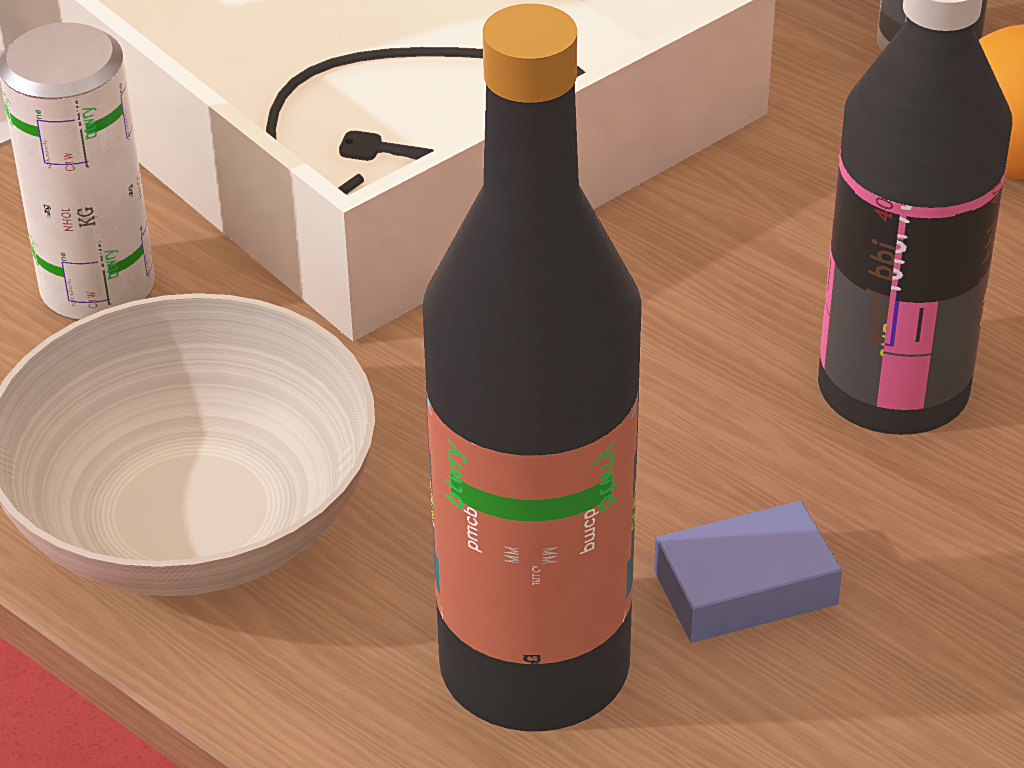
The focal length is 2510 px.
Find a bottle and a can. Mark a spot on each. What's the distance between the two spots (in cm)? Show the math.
Bottle: pixel (914, 225), depth ≈ 100.6 cm
Can: pixel (78, 167), depth ≈ 107.9 cm
Gap in the image plane ≈ 35.0 cm
Depth gap = 107.9 − 100.6 = 7.3 cm
Distance = √(gap in the image plane² + depth gap²) = √(35.0² + 7.3²) = 35.8 cm
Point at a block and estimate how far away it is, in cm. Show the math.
Location: (747, 571)
Edges: (665, 592), (829, 549)
Size in pixels = √((829 − 665)² + (592 − 549)²) = 170 px
True size ≈ 6.8 cm
Depth = focal length × true size / size in pixels = 2510 × 6.8 / 170 = 100.4 cm
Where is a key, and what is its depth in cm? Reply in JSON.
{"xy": [374, 145], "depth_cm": 122.6}
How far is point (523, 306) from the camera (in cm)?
83.2
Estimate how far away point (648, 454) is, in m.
1.078
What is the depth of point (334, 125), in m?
1.243
